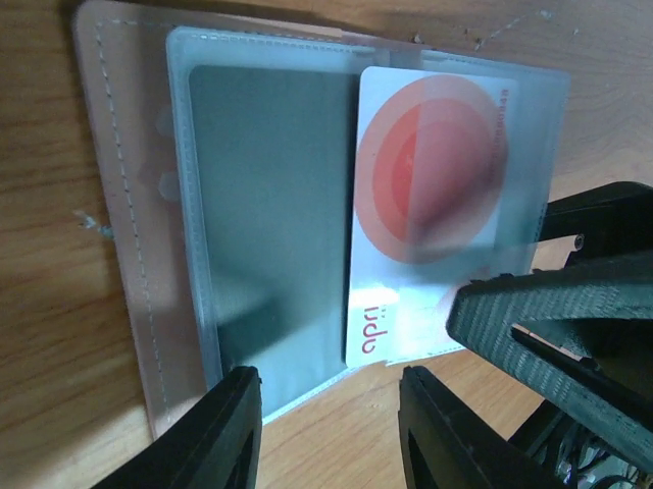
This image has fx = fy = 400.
**Question:** Please compare the surface at (583, 464) and the dark grey card at pixel (270, 204) and say which is nearer to the camera.
**Answer:** The dark grey card at pixel (270, 204)

**Question:** does the surface at (268, 100) sit further than 6.4 centimeters away from the lens
Return a boolean.
**Answer:** True

**Question:** What's the 3D distance the dark grey card at pixel (270, 204) to the surface at (198, 354)?
**Answer:** 4.2 centimeters

**Question:** What's the range from the camera to the surface at (351, 111)?
**Answer:** 10.3 centimeters

